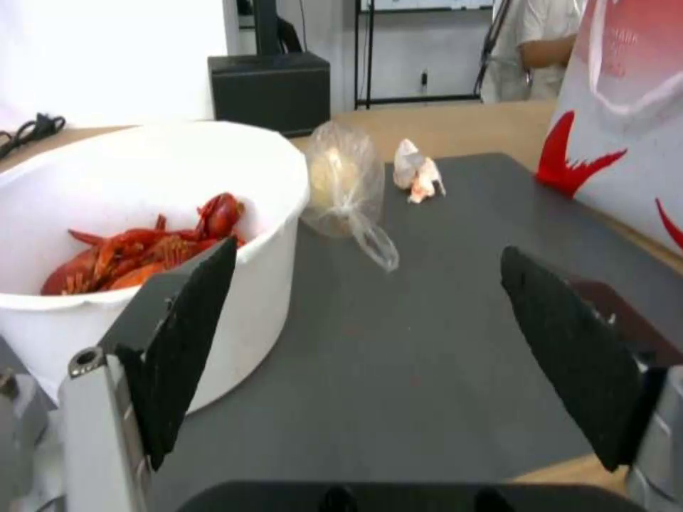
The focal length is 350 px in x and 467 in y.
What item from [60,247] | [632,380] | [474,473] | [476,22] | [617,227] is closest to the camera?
[632,380]

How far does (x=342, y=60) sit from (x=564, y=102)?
293.0 cm

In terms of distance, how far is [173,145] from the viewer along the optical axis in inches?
13.60

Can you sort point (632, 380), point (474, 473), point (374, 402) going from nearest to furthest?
point (632, 380)
point (474, 473)
point (374, 402)

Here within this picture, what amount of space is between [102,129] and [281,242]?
0.653 metres

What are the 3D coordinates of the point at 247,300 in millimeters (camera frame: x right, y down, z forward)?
(-57, 19, 211)

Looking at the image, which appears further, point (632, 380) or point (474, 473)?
point (474, 473)

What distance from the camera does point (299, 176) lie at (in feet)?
0.862

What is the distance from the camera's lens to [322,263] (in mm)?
352

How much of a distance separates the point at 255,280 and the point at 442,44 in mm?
3804

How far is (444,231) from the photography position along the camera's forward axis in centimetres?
39.7

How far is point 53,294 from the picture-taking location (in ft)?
0.854

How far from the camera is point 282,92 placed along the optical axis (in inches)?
23.38

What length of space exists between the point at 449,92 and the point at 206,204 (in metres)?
3.817

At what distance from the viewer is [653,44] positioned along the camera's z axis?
12.41 inches

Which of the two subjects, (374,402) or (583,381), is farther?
(374,402)

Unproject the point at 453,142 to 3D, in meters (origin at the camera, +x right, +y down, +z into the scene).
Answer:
(0.205, -0.158, 0.631)

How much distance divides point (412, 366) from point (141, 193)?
283mm

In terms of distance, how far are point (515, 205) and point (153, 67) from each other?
0.661 metres

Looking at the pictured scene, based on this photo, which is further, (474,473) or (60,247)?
(60,247)

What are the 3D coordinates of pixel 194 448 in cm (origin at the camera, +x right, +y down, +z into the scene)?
(-9.1, 8.8, 21.5)

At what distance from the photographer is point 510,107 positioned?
32.31 inches

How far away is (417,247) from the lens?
0.372 metres
